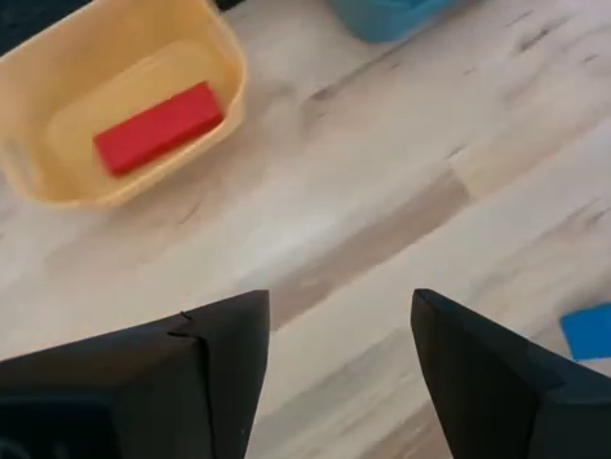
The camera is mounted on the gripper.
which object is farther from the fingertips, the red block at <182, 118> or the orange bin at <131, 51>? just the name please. The orange bin
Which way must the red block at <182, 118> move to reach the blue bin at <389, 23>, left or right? Right
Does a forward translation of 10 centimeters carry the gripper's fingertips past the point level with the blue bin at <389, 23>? Nope
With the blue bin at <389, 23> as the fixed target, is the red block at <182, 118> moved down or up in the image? Up
